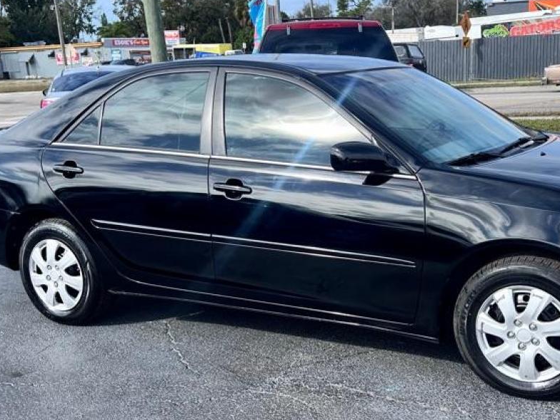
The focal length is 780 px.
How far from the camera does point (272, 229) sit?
4.05m

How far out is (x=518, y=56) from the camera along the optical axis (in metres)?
36.8

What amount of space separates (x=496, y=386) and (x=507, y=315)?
0.36 meters

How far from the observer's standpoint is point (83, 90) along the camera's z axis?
16.3ft

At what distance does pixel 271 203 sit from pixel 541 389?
1621 mm

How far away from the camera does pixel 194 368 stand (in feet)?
13.6

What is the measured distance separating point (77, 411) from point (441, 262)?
6.10ft

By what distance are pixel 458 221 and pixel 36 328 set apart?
2851 millimetres

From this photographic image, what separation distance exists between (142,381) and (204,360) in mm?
364

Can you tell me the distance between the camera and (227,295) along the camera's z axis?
171 inches

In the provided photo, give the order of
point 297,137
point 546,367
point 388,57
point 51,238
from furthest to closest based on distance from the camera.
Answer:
point 388,57, point 51,238, point 297,137, point 546,367

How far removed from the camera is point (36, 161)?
4.89 meters

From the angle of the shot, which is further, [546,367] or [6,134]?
[6,134]

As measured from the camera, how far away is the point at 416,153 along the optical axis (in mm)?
3763

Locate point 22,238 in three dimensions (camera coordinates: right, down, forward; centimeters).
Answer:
(-162, 19, 511)

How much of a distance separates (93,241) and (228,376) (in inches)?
50.6

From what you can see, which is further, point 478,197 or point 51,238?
point 51,238

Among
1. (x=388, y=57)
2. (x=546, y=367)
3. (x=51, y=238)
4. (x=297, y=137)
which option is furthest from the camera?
(x=388, y=57)

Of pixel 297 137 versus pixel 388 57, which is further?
pixel 388 57

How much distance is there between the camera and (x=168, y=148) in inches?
175

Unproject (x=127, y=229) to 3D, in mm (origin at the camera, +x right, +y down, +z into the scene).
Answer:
(-865, 117, 4567)

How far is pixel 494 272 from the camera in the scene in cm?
345

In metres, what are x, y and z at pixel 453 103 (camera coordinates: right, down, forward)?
(1.05, -0.64, 4.65)
